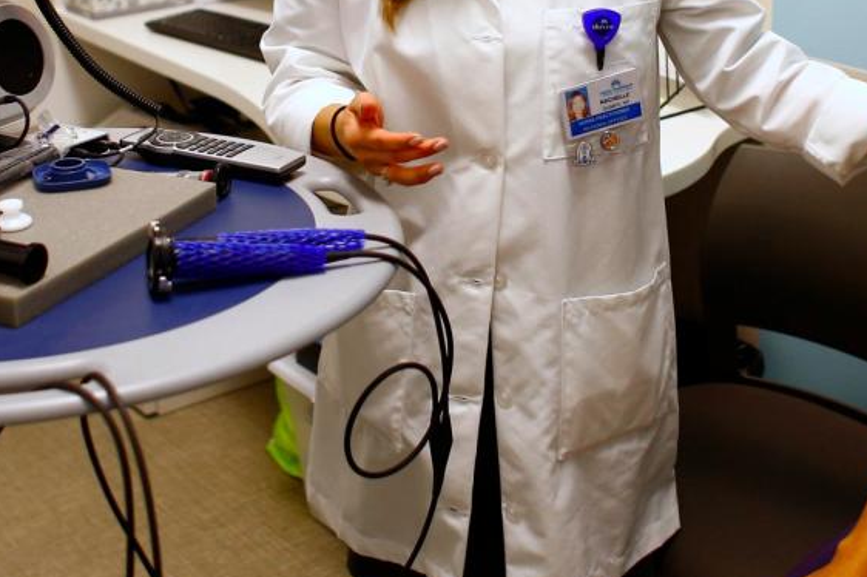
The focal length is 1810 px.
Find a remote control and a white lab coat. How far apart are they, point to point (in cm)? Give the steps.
Remote control: at (219, 155), depth ≈ 163.6 cm
White lab coat: at (534, 198), depth ≈ 171.9 cm
Offset in the image plane ≈ 29.6 cm
Depth offset = 171.9 - 163.6 = 8.3 cm
Straight-line distance = √(offset in the image plane² + depth offset²) = √(29.6² + 8.3²) = 30.7 cm
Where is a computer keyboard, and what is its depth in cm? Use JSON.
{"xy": [212, 30], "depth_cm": 298.5}
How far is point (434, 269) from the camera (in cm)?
175.2
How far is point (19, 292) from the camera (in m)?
1.34
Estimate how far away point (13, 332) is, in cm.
133.3
